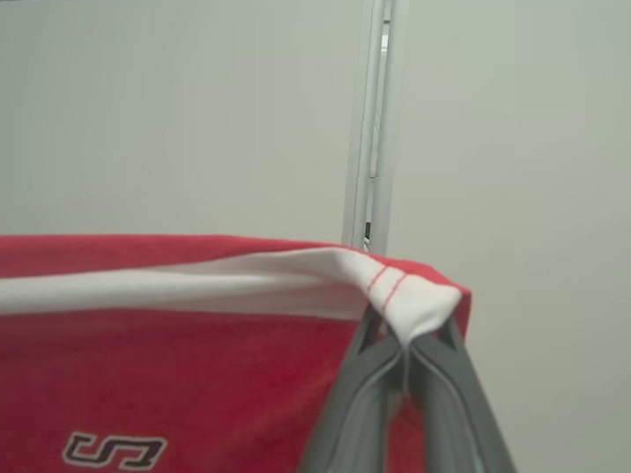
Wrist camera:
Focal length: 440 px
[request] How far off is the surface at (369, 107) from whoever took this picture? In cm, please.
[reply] around 73.0 cm
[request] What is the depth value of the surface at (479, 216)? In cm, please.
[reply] around 65.6 cm
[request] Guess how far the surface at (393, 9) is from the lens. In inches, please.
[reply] around 29.0 in
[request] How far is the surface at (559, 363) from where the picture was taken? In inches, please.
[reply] around 23.2 in
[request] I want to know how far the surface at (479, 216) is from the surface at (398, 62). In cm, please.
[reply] around 29.6 cm
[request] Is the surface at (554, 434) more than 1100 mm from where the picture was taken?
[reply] no
